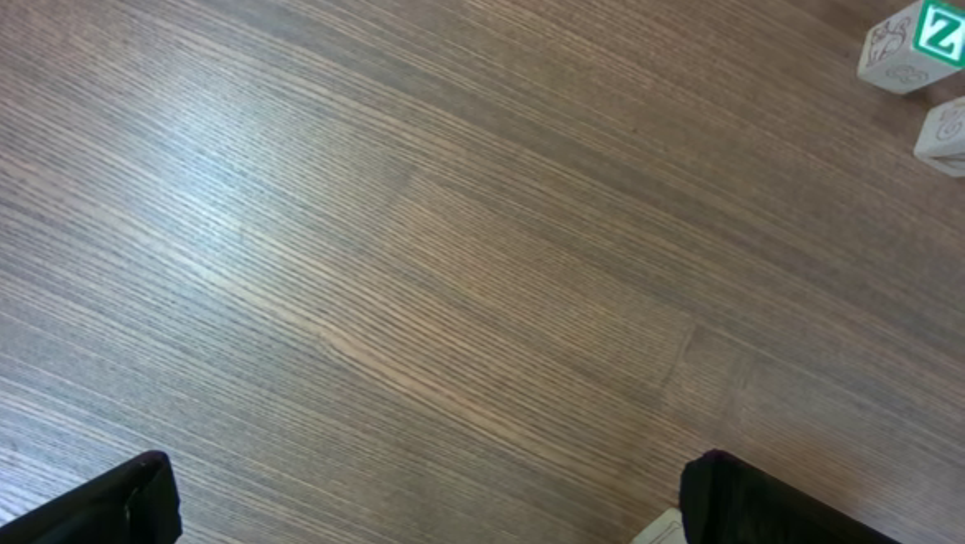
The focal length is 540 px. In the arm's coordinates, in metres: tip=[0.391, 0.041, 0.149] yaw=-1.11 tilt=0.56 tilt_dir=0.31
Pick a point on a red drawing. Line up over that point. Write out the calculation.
Red drawing: at (890, 33)
Where the gripper would land: (403, 394)
Gap right in the picture ~ 0.250 m
Gap up in the picture ~ 0.189 m
Picture right, in the arm's axes = (cos(yaw), sin(yaw)) = (cos(-1.11), sin(-1.11)) = (0.445, -0.896)
Picture up, in the arm's axes = (-sin(yaw), cos(yaw)) = (0.896, 0.445)
Move = gap right * picture right + gap up * picture up = 0.250 * (0.445, -0.896) + 0.189 * (0.896, 0.445) = (0.281, -0.140) m
Goal = tip + move = (0.391, 0.041) + (0.281, -0.140) = (0.672, -0.099) m
Distance to move = sqrt(0.281**2 + (-0.140)**2) = 0.314 m
Lined up before moving (within 0.02 m)? 0.314 >= 0.02, so no
